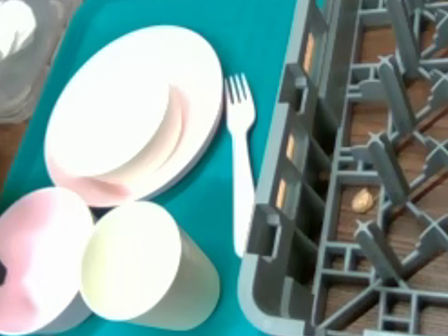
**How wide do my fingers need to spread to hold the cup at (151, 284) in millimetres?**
Around 91 mm.

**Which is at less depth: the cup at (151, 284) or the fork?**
The cup.

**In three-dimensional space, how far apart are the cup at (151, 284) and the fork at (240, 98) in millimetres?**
Around 194 mm.

